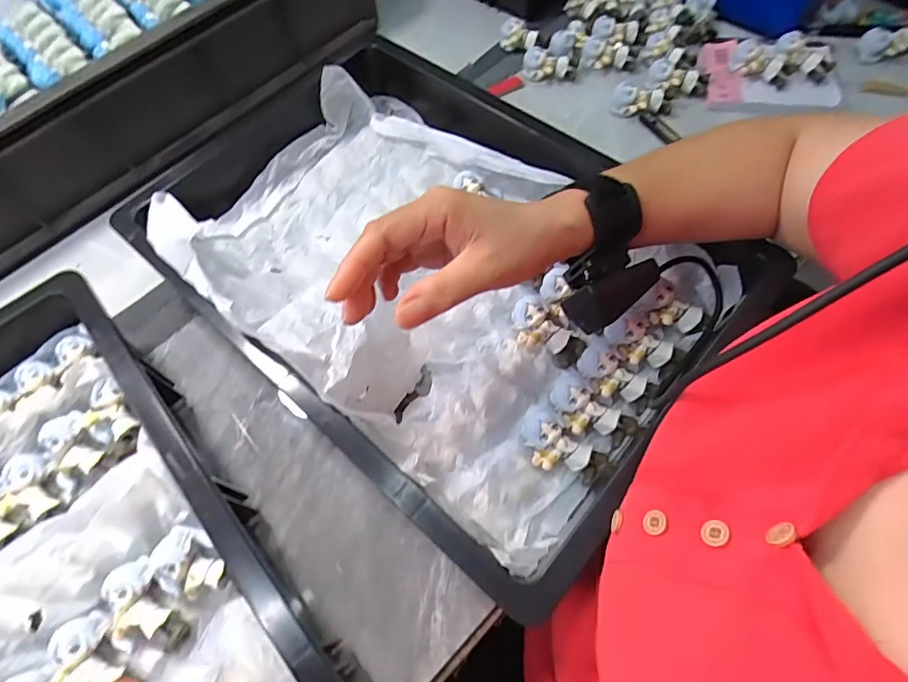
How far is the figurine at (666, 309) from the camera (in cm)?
39.8
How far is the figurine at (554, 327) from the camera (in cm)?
40.9
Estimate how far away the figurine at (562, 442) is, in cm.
36.0
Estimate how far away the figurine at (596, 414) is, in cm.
36.7
